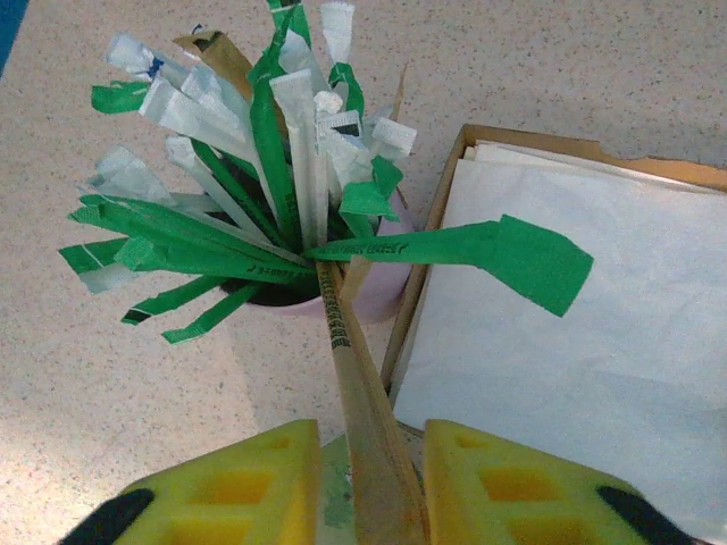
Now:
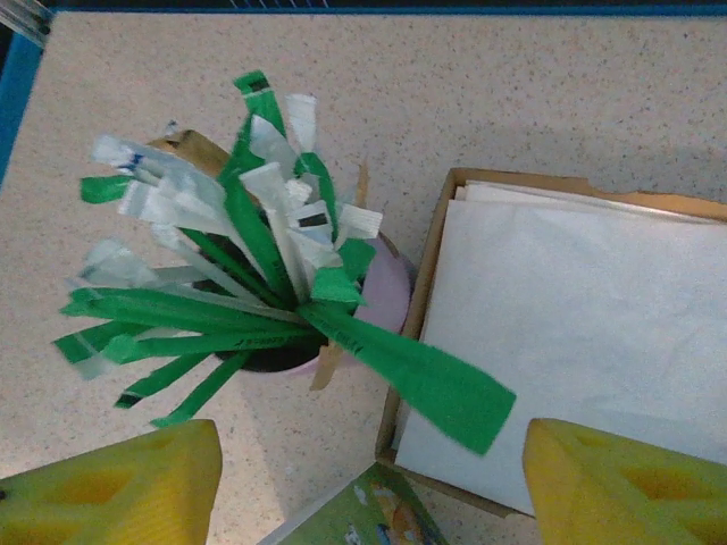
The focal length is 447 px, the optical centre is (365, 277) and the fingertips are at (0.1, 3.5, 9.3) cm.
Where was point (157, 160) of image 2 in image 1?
[176, 69]
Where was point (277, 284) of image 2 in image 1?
[286, 220]
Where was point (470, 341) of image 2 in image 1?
[471, 301]
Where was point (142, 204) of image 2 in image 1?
[163, 108]
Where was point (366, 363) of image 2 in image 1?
[415, 254]
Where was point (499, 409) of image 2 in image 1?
[576, 270]
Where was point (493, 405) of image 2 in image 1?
[569, 266]
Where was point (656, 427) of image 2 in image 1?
[648, 389]
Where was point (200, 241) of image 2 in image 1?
[213, 166]
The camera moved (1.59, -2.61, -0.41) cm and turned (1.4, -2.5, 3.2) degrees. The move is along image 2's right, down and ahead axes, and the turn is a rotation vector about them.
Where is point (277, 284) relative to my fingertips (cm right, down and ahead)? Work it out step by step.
Same point in image 1: (286, 220)
Lens distortion: small
Corrected for the turn = (286, 220) rotated by (-1.4, 2.5, -3.2) degrees = (303, 235)
Disparity in y = 235 - 284 = -49 px
Pixels from centre = 235 - 277 = -42 px
Depth = (focal length · move down - pixels from centre · move ahead) / disparity = (447 · (-2.61) - (-42) · (-0.41)) / (-49) = (-1166.67 - 17.22) / (-49) = -1183.89 / (-49) = 24.2 cm
Right of the camera = (x - centre x) · depth / focal length = (277 - 365) · 24.2 / 447 = -4.8 cm
Down from the camera = (y - centre y) · depth / focal length = (284 - 277) · 24.2 / 447 = 0.4 cm
From the fingertips = (right, down, depth) - fingertips = (-4.8, 0.4, 24.2) - (0.1, 3.5, 9.3) = (-4.9, -3.1, 14.9) cm
If I closed now, would that point be between the fingertips? no
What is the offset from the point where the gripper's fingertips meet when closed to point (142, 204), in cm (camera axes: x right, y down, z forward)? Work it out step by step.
Same point in image 1: (163, 108)
Lens distortion: small
Corrected for the turn = (163, 108) rotated by (-1.4, 2.5, -3.2) degrees = (179, 134)
Disparity in y = 134 - 204 = -70 px
Pixels from centre = 134 - 277 = -143 px
Depth = (focal length · move down - pixels from centre · move ahead) / disparity = (447 · (-2.61) - (-143) · (-0.41)) / (-70) = (-1166.67 - 58.63) / (-70) = -1225.3 / (-70) = 17.5 cm
Right of the camera = (x - centre x) · depth / focal length = (142 - 365) · 17.5 / 447 = -8.7 cm
Down from the camera = (y - centre y) · depth / focal length = (204 - 277) · 17.5 / 447 = -2.9 cm
From the fingertips = (right, down, depth) - fingertips = (-8.7, -2.9, 17.5) - (0.1, 3.5, 9.3) = (-8.8, -6.4, 8.2) cm
If I closed now, would that point be between the fingertips? no
